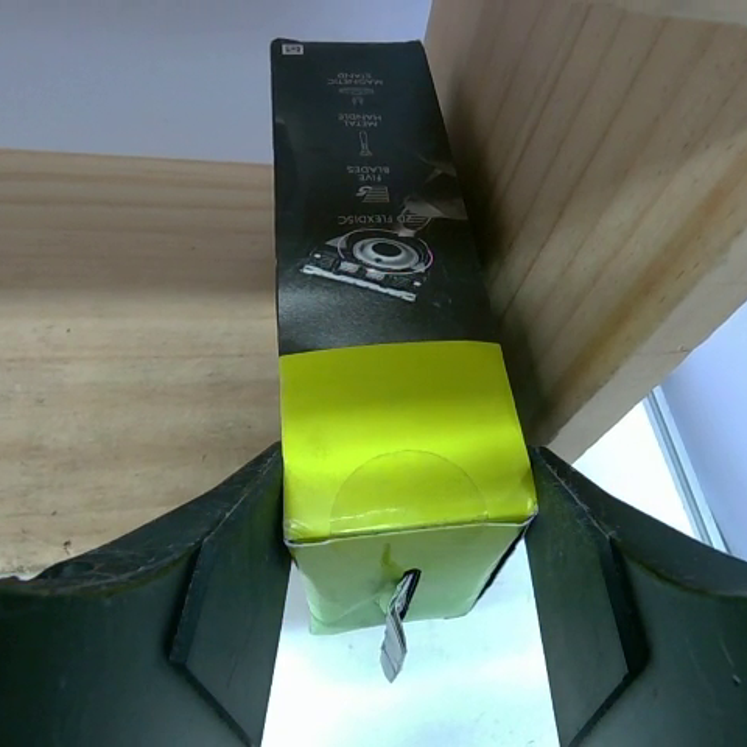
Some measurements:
1. how much to nudge the hand left or right for the black-and-lime-green box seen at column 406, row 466
[cm]
0.2 right
2. Tell me how far into the scene the black-and-lime-green box sits, measured from the camera. [cm]
12.6
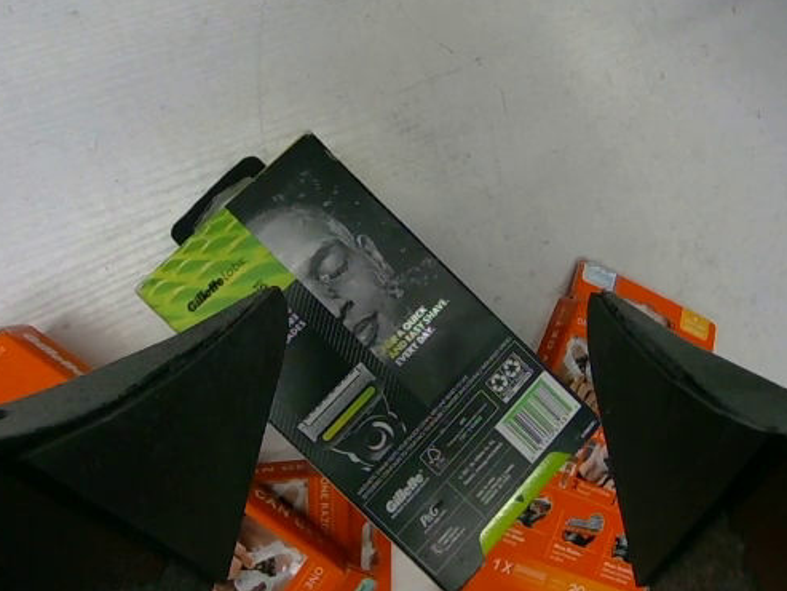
3. how much to nudge the hand left or right for the black-and-lime-green cardboard box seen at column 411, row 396
[cm]
1.6 left
4. Tell me how far into the scene the black-and-lime-green cardboard box sits, measured from the camera. [cm]
26.0
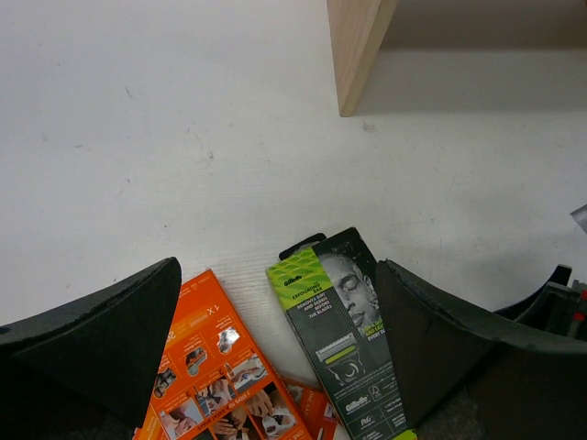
5. how much to nudge the hand left or right for the black-and-lime-green box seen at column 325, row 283
[cm]
3.4 right
6. Tell me how far into the scene the black-and-lime-green box sits, measured from the camera. [cm]
32.8
